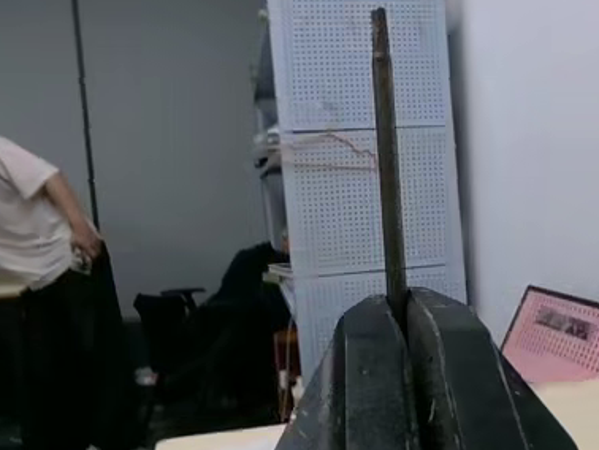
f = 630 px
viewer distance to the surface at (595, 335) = 112.1 centimetres
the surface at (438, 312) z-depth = 8.4 centimetres
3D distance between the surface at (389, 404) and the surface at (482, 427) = 1.0 centimetres
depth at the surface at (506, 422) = 6.4 centimetres
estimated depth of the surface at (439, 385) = 7.0 centimetres
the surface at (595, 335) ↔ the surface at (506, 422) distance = 119.7 centimetres
